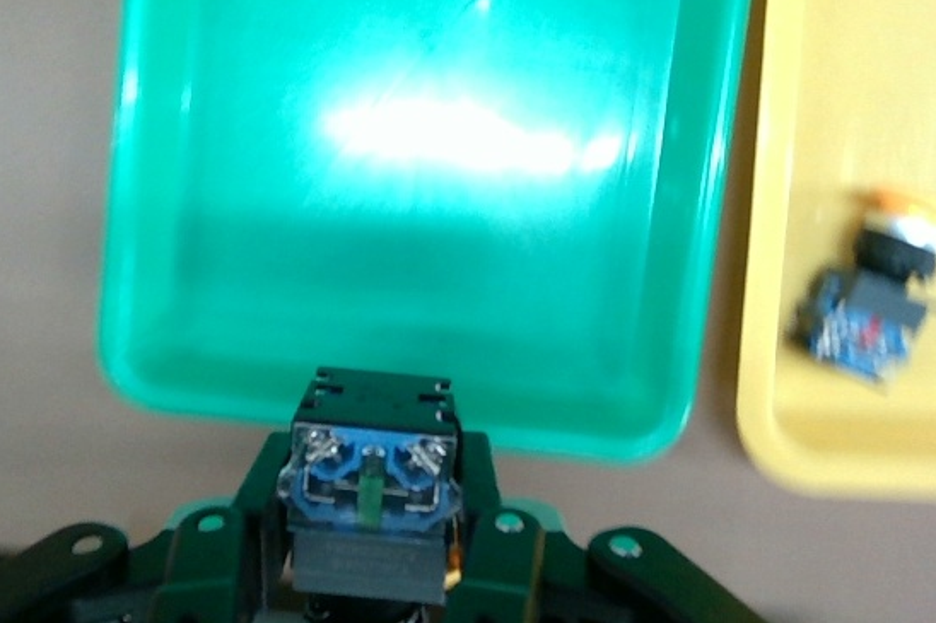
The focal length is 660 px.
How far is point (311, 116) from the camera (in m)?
0.292
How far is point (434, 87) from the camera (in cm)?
29.0
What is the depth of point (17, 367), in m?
0.303
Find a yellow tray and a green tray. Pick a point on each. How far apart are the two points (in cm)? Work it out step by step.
Yellow tray: at (861, 110), depth ≈ 28.8 cm
Green tray: at (432, 52), depth ≈ 28.9 cm
Gap across the image ≈ 19.0 cm
Depth gap = 28.9 - 28.8 = 0.1 cm
Straight-line distance = √(gap across the image² + depth gap²) = √(19.0² + 0.1²) = 19.0 cm
